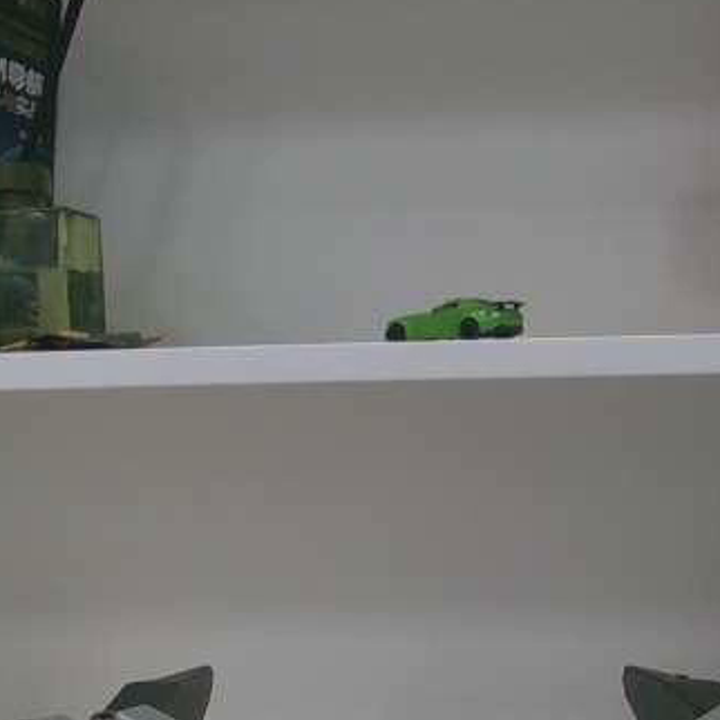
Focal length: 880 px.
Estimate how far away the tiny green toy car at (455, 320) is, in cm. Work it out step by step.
Actual size: about 7.5 cm
Edges: (391, 322), (523, 318)
Size in the image = sqrt((523 - 391)^2 + (322 - 318)^2) = 132 px
Depth = focal length * actual size / size in the image = 880 * 7.5 / 132 = 50.0 cm
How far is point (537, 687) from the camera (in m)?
0.673
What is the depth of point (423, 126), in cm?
62.4
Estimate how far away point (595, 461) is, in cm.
64.6
